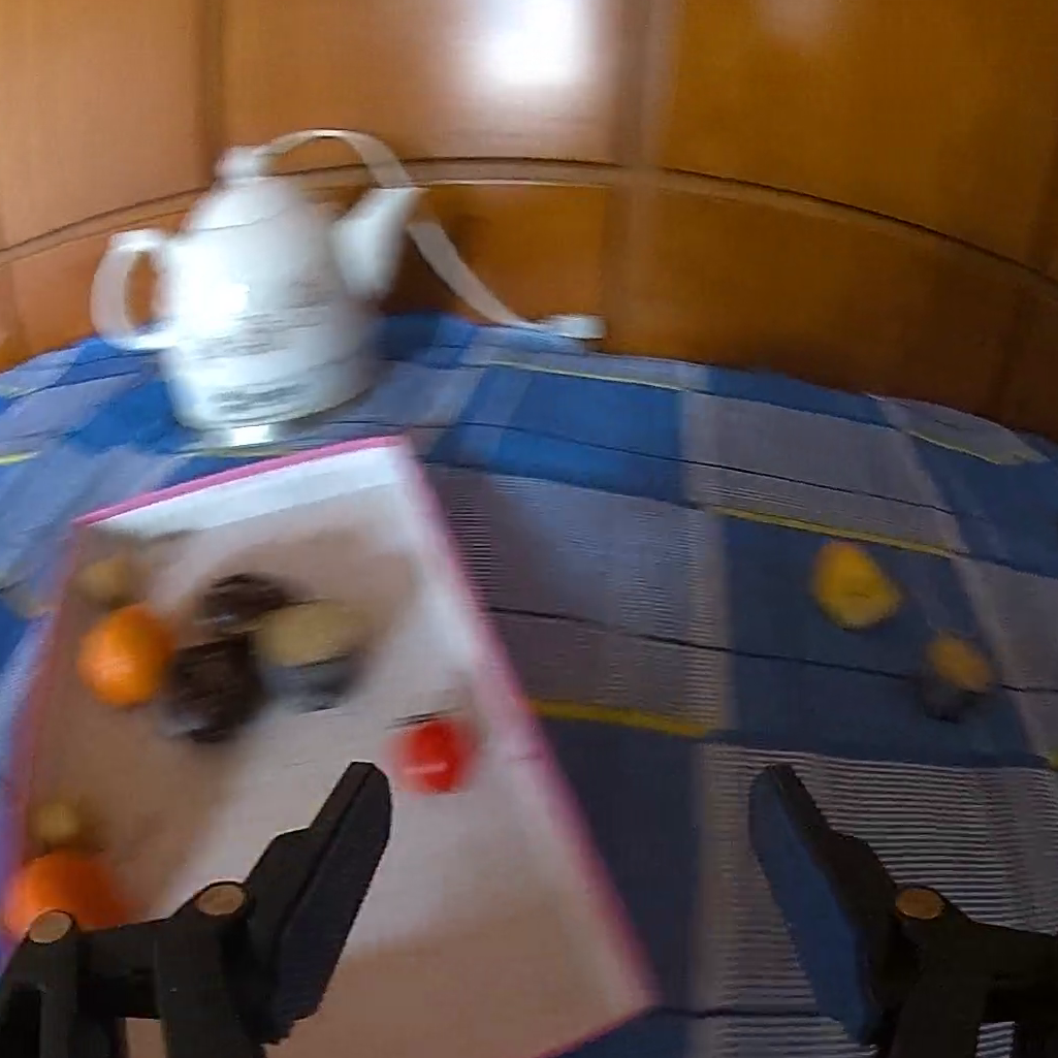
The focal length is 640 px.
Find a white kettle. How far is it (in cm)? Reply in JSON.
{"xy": [254, 318], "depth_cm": 32.5}
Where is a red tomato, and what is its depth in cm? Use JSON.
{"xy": [433, 757], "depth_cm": 19.5}
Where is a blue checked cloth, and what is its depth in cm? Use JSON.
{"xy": [754, 693], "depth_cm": 25.7}
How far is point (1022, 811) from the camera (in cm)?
21.3
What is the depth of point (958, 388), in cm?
50.6
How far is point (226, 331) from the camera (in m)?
0.324
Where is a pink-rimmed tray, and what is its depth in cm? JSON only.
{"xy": [469, 606], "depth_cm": 23.5}
